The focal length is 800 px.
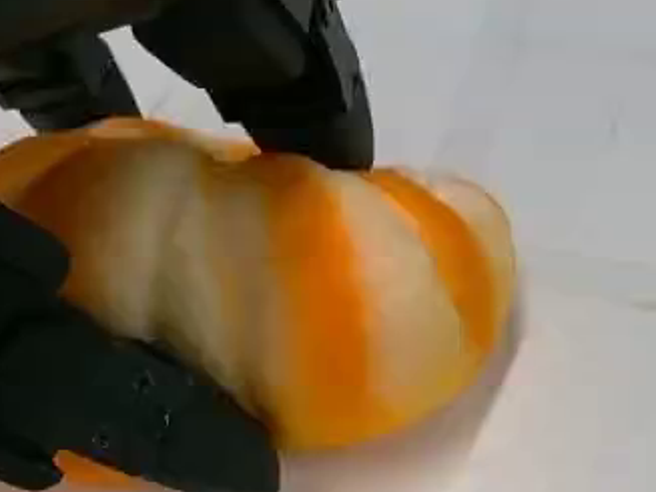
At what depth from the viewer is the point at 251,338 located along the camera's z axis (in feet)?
0.406

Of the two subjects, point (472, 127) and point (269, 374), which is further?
point (472, 127)

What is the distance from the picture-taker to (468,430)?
0.150 meters

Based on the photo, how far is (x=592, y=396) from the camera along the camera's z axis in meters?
0.155

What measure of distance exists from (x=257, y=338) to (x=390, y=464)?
0.039m

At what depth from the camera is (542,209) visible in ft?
0.634

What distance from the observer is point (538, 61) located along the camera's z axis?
0.240 m

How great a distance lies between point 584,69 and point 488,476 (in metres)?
0.138

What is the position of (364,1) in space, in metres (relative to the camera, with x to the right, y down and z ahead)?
(0.012, -0.087, 0.277)

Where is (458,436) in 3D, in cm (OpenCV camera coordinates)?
(2.3, 3.4, 14.9)

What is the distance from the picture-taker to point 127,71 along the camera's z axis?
25.5 centimetres

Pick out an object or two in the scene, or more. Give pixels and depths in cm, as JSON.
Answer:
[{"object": "orange-striped bread roll", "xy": [275, 274], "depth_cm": 12.6}]

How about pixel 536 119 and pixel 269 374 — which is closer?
pixel 269 374

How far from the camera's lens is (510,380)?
15.8 centimetres

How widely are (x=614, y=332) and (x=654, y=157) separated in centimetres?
6.0

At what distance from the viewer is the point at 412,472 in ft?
0.473
